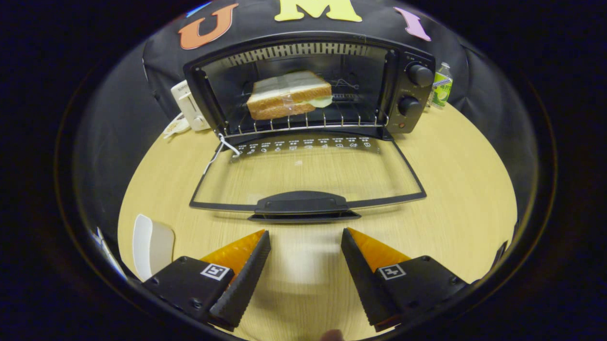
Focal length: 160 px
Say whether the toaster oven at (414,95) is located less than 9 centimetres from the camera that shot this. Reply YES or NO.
NO

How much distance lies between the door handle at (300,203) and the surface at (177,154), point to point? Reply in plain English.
Straight line: 34.3 centimetres.

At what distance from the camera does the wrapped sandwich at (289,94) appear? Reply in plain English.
The camera is 15.6 centimetres from the wrapped sandwich at (289,94).

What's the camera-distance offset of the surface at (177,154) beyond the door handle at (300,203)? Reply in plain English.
The gap is 13.4 centimetres.

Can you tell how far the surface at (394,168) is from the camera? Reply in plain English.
19.5 centimetres.

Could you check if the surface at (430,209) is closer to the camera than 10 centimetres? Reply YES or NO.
NO

